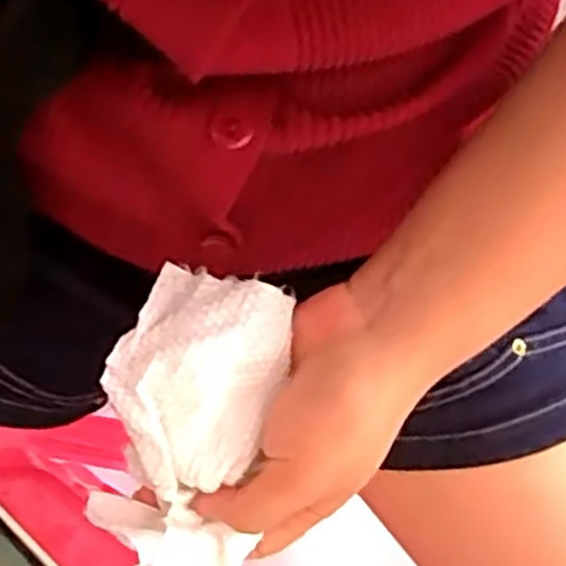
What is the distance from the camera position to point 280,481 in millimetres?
296

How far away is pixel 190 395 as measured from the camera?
305 millimetres

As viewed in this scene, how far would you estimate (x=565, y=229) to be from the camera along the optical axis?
11.43 inches

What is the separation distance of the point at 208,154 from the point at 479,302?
107 mm

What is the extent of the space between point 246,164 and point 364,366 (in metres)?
0.082

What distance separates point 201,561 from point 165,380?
7.7 cm

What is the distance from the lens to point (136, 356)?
310mm

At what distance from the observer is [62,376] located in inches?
17.21

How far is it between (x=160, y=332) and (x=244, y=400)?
1.64 inches

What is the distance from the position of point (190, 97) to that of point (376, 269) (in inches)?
3.54

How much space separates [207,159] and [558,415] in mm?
243

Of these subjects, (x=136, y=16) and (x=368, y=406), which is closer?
(x=136, y=16)

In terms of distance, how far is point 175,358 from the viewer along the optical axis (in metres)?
0.304

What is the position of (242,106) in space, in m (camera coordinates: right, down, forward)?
(-0.015, -0.059, 0.297)

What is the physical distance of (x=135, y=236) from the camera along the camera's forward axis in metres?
0.331

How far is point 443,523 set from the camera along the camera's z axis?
18.64 inches

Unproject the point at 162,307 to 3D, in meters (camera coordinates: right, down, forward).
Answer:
(-0.047, 0.009, 0.319)

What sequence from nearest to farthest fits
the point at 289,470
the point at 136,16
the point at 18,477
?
the point at 136,16 < the point at 289,470 < the point at 18,477

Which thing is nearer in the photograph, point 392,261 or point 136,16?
point 136,16

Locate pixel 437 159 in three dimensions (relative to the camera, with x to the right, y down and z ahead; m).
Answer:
(0.061, -0.048, 0.360)

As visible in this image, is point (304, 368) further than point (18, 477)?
No

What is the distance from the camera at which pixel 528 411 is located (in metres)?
0.436

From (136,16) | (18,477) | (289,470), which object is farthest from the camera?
(18,477)
